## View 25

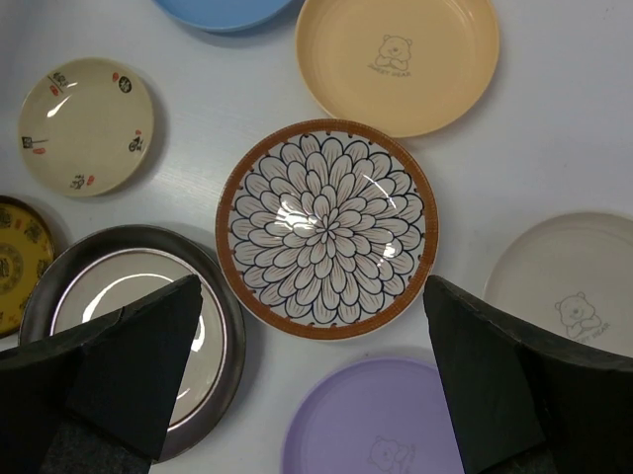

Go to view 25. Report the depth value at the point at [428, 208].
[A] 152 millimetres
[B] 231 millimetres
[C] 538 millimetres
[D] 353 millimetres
[D] 353 millimetres
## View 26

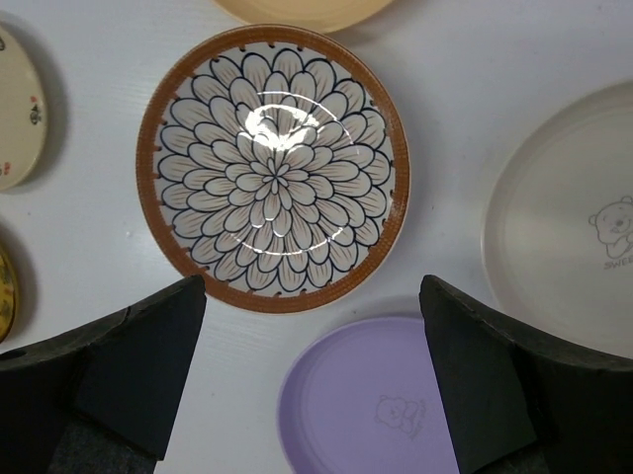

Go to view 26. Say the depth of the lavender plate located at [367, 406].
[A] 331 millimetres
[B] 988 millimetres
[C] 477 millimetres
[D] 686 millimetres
[A] 331 millimetres
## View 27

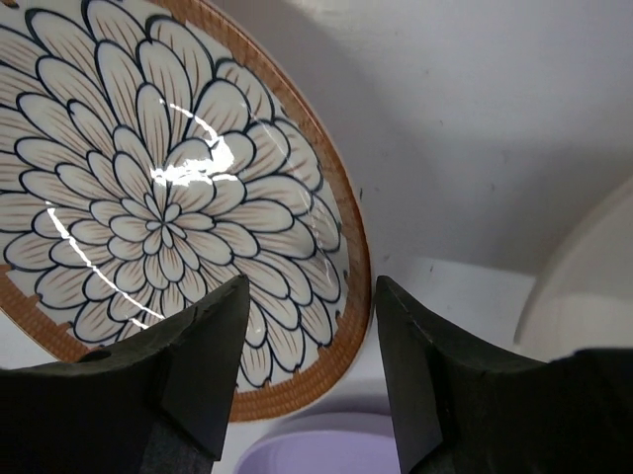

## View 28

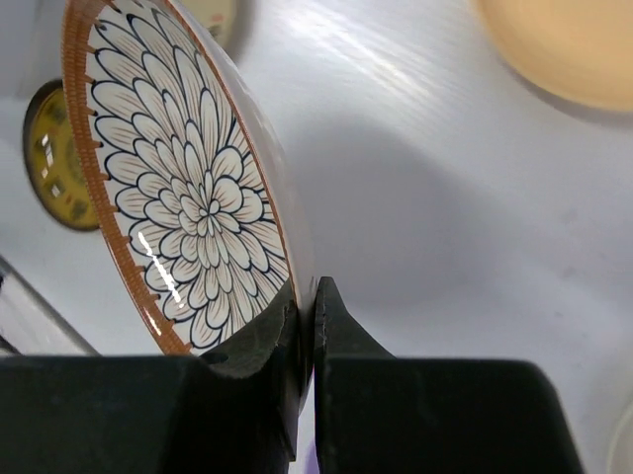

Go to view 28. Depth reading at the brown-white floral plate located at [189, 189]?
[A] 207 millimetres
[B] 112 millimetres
[A] 207 millimetres
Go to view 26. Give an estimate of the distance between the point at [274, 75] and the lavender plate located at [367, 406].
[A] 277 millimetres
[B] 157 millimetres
[A] 277 millimetres
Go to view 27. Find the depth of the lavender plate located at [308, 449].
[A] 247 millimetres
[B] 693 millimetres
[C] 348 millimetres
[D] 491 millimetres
[A] 247 millimetres
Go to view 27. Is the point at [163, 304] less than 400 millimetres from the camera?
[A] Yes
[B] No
[A] Yes
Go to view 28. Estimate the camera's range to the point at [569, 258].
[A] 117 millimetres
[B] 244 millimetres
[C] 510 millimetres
[B] 244 millimetres
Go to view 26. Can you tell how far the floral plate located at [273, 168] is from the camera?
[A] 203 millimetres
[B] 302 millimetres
[B] 302 millimetres
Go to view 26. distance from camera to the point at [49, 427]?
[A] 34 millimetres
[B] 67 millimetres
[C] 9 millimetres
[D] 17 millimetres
[B] 67 millimetres
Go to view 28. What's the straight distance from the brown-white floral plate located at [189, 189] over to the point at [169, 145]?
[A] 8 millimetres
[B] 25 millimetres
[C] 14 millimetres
[B] 25 millimetres
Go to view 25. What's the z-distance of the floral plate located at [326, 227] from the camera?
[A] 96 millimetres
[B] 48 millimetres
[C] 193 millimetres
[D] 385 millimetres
[D] 385 millimetres
